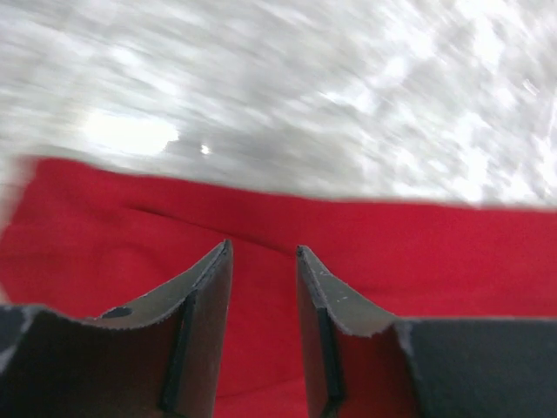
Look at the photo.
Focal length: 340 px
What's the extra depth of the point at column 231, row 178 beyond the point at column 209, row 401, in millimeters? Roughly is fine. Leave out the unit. 178
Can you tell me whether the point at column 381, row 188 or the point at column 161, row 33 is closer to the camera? point at column 161, row 33
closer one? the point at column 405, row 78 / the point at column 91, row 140 point at column 91, row 140
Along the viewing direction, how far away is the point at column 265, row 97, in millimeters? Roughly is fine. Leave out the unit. 280
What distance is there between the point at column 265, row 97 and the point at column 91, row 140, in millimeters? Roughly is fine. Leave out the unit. 138
